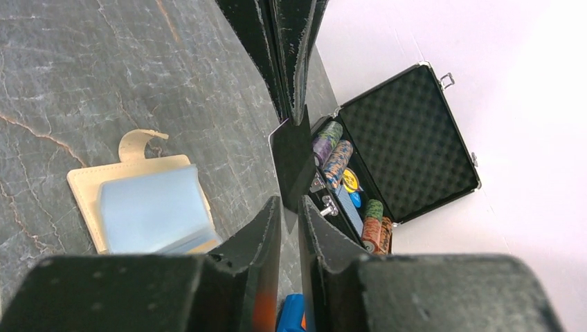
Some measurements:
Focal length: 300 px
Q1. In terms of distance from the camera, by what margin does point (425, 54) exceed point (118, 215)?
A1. around 51.0 cm

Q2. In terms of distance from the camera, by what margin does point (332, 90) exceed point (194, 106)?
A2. around 49.8 cm

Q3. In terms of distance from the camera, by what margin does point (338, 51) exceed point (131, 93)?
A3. around 55.9 cm

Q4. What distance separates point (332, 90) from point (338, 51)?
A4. around 10.8 cm

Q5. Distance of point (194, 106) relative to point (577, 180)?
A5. around 69.2 cm

